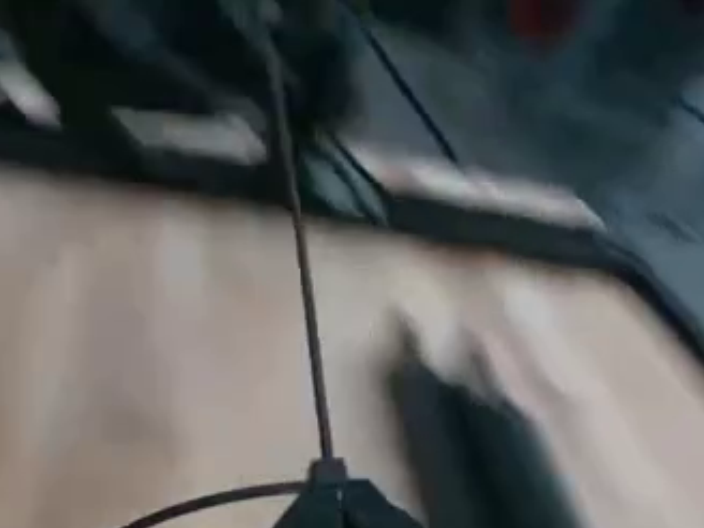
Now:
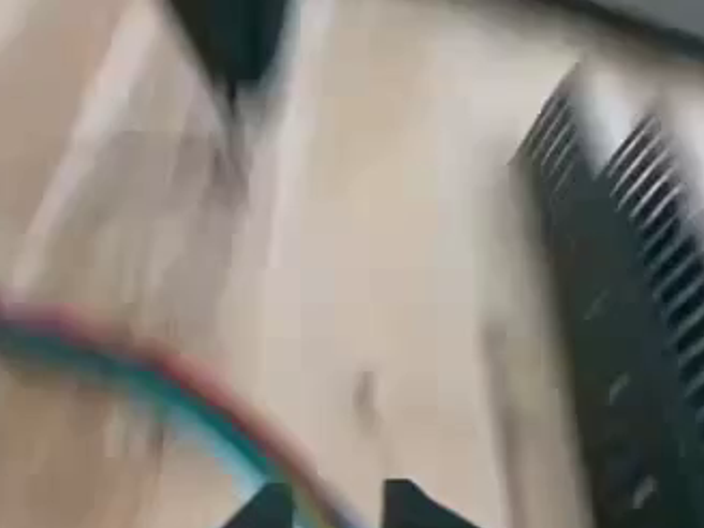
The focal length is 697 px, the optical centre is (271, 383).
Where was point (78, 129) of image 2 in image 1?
[24, 438]
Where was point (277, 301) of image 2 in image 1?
out of view
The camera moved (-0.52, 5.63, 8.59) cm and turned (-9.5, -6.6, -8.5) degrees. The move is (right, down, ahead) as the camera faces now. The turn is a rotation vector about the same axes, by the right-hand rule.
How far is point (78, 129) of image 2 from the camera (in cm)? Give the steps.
In image 1: (24, 438)
Lens distortion: small
Corrected for the turn = (24, 438) rotated by (9.5, 6.6, 8.5) degrees = (113, 292)
Parallax in y = 292 − 129 = 163 px
Pixels from centre = 292 − 383 = -91 px
Depth = (focal length × move down − pixels from centre × move ahead) ÷ parallax = (697 × 5.63 − (-91) × 8.59) ÷ 163 = (3924.11 − (-781.69)) ÷ 163 = 4705.8 ÷ 163 = 28.9 cm
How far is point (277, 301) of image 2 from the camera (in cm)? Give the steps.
In image 1: out of view, so can't triangulate
Depth ≈ 25.9 cm
